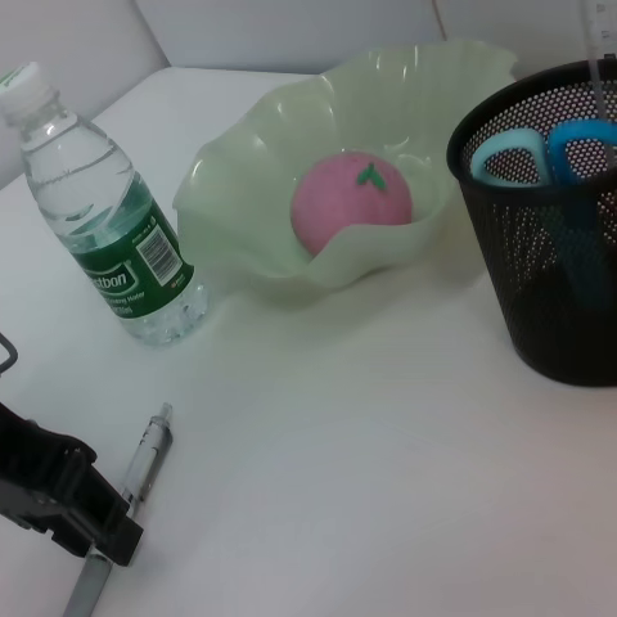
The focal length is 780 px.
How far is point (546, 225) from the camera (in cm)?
27.2
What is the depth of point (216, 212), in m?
0.498
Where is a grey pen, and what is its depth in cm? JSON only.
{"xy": [156, 442], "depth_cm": 40.7}
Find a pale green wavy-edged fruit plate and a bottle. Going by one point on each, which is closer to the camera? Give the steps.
Pale green wavy-edged fruit plate: at (392, 103), depth ≈ 51.4 cm
Bottle: at (98, 206), depth ≈ 42.3 cm
Depths: 42.3 < 51.4
Closer to the camera: bottle
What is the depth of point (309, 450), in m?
0.365
